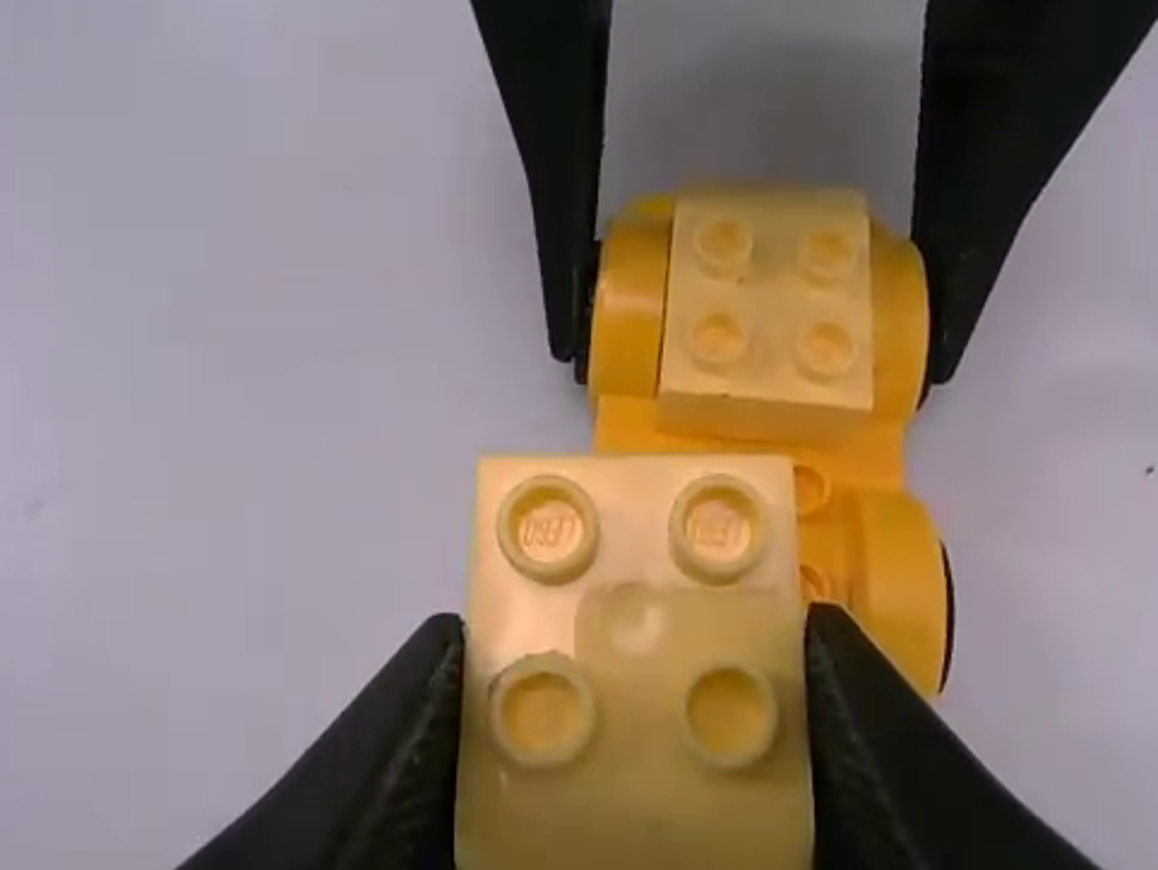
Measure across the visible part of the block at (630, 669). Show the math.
True size ≈ 3.0 cm
Endpoints: (467, 669), (801, 669)
Size in the image = 801 - 467 = 334 px
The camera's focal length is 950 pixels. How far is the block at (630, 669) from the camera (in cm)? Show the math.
Depth = focal length · true size / size in the image = 950 · 3.0 / 334 = 8.5 cm
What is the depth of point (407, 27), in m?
0.222
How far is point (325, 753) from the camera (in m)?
0.066
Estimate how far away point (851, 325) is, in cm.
14.4
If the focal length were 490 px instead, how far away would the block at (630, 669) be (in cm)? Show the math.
Depth = focal length · true size / size in the image = 490 · 3.0 / 334 = 4.4 cm
